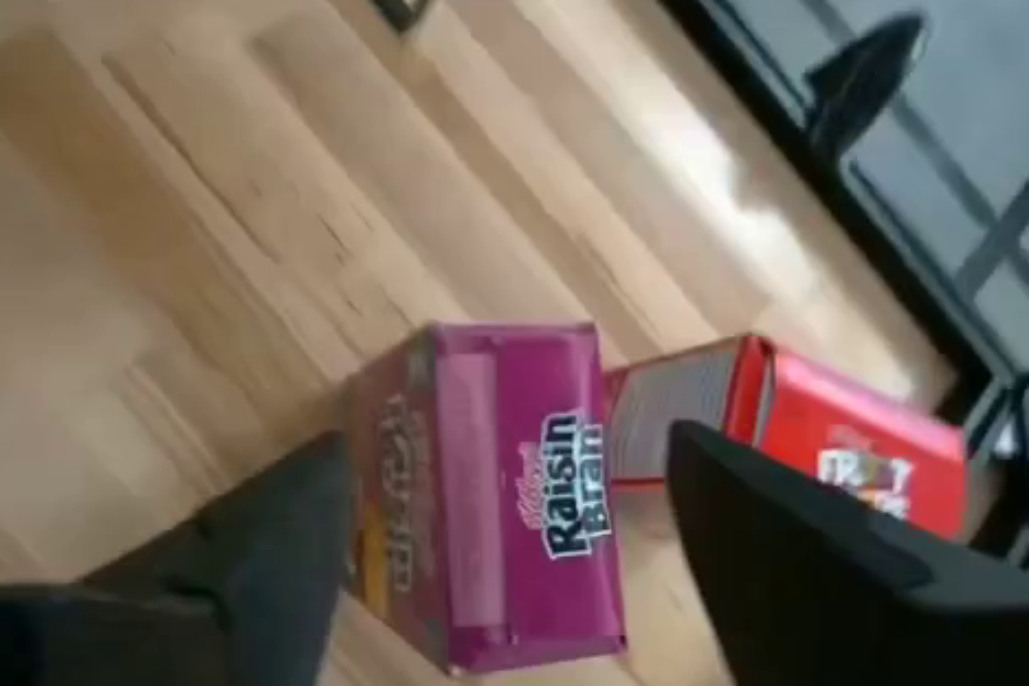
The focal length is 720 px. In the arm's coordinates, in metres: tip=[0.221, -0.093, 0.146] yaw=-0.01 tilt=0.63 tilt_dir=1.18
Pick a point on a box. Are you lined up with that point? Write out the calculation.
Box: at (487, 568)
Spot straight below the gripper: (446, 460)
Gap right in the picture ≈ 0.008 m
Gap up in the picture ≈ -0.021 m
Picture right, in the arm's axes = (cos(yaw), sin(yaw)) = (cos(-0.01), sin(-0.01)) = (1.000, -0.010)
Picture up, in the arm's axes = (-sin(yaw), cos(yaw)) = (0.010, 1.000)
Move = gap right × picture right + gap up × picture up = 0.008 × (1.000, -0.010) + (-0.021) × (0.010, 1.000) = (0.008, -0.021) m
Goal = tip + move = (0.221, -0.093) + (0.008, -0.021) = (0.229, -0.114) m
Length of the move = √(0.008² + (-0.021)²) = 0.022 m
Lined up (within 0.02 m)? 0.022 ≥ 0.02, so no
